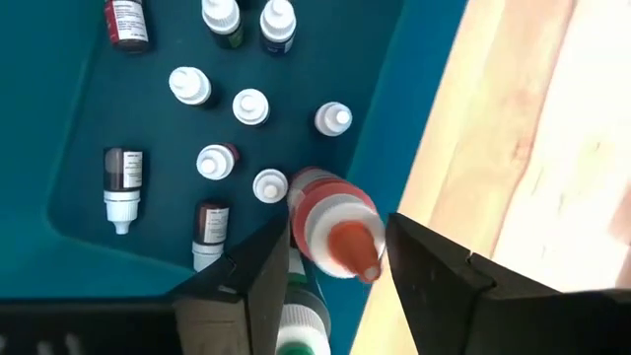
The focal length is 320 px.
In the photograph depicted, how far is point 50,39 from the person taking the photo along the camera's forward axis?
0.508 feet

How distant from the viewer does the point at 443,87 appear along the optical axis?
0.699 ft

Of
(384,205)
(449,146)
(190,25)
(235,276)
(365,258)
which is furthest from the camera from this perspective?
(449,146)

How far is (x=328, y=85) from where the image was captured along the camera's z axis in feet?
0.65

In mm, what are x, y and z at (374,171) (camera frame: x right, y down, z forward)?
(35, -3, 186)

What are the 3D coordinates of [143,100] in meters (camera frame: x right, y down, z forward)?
(-0.099, -0.045, 0.186)

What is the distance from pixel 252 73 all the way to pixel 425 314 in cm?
16.2

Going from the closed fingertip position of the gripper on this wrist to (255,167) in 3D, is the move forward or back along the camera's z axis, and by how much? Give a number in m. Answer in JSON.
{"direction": "forward", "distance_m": 0.089}

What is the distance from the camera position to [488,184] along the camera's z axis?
8.83 inches

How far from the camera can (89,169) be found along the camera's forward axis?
18.6 cm

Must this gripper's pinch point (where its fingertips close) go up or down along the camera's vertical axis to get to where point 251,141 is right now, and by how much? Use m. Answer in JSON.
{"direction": "up", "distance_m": 0.040}

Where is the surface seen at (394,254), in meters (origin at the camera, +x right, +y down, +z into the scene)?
(0.025, 0.023, 0.096)

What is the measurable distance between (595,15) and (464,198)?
15.8 centimetres

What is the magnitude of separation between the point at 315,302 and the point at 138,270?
0.411ft

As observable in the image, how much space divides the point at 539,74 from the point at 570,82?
25 millimetres

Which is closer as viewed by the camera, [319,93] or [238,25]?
[238,25]

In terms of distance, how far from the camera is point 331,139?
202 millimetres

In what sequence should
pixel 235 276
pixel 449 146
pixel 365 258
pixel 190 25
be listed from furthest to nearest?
pixel 449 146
pixel 190 25
pixel 365 258
pixel 235 276

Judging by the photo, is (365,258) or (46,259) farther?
(46,259)

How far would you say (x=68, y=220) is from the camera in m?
0.19

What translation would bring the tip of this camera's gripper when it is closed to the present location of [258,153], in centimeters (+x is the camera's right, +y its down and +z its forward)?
(-4.4, -3.3, 8.8)

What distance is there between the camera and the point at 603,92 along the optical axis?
0.755 feet

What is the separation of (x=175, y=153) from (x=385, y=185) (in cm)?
12.4

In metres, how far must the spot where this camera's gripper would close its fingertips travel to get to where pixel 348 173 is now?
0.10

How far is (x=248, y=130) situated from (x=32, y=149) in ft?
0.37

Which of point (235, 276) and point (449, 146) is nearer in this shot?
point (235, 276)

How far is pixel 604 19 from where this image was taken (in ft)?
0.73
